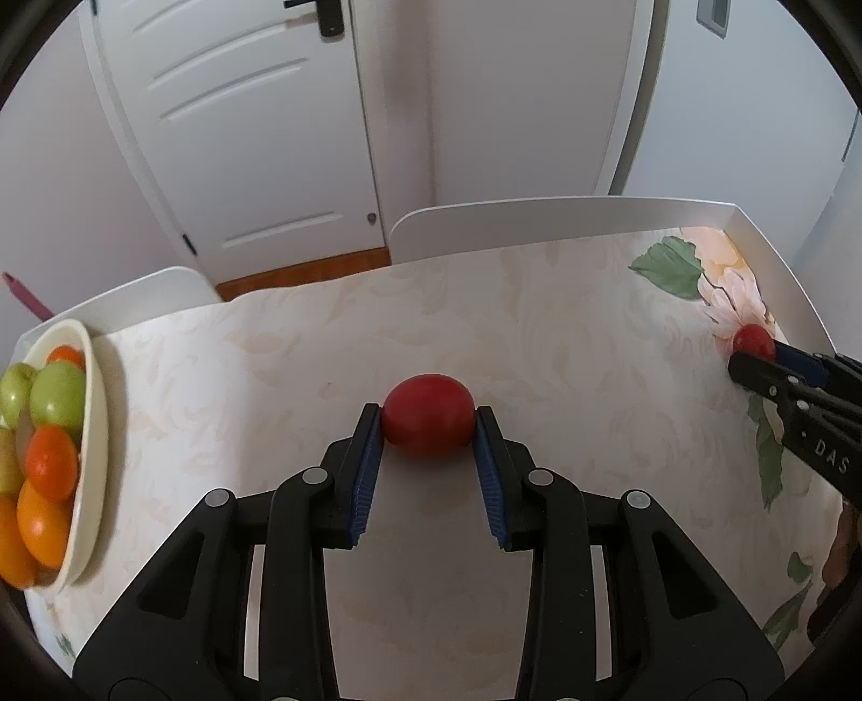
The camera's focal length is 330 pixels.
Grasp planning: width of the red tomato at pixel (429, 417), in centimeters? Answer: 3.1 cm
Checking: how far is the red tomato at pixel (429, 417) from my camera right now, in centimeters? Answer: 10.2 cm
